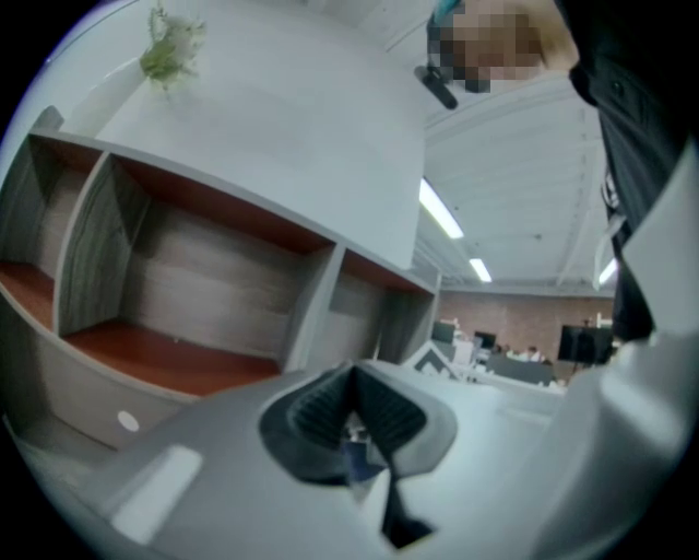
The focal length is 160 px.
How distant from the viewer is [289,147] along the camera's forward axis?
10.70 inches

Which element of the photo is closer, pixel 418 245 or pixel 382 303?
pixel 382 303

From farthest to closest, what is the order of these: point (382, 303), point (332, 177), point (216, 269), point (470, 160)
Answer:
point (470, 160)
point (382, 303)
point (332, 177)
point (216, 269)

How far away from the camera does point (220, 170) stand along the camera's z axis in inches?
8.08

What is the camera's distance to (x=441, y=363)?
0.147 metres

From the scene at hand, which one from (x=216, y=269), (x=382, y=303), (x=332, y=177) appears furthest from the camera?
(x=382, y=303)

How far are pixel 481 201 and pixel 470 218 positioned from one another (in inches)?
15.32

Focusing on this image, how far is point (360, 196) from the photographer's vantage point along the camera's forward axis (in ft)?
1.242

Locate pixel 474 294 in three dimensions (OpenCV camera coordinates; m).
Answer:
(3.405, 0.415, 3.897)

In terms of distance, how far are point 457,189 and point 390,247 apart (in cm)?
194.2

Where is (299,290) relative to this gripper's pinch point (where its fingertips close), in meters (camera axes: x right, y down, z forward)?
(-0.091, -0.036, 0.151)

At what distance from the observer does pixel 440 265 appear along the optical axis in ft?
11.786

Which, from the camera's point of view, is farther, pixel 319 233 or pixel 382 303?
pixel 382 303

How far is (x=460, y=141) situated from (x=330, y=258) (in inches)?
71.56

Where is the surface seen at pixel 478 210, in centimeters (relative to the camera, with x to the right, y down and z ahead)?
(172.5, -93.2, 179.1)

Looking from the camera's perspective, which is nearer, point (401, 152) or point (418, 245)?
point (401, 152)

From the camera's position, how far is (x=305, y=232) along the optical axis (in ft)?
0.601

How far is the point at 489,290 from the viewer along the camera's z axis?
140.32 inches

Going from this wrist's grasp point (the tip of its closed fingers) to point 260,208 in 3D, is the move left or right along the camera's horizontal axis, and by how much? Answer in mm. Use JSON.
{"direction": "left", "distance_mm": 99}

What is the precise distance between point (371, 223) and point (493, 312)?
4.827 meters

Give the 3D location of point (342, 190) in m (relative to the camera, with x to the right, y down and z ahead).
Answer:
(-0.019, -0.203, 0.348)

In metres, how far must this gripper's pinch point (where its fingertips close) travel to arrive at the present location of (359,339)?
0.281

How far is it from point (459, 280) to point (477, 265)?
1682 millimetres

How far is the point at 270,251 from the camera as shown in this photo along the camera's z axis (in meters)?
0.259

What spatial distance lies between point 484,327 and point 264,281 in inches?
196.16

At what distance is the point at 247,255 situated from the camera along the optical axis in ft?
0.791

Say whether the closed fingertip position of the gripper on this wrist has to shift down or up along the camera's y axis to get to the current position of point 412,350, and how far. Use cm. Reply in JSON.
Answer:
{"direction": "down", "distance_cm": 9.8}
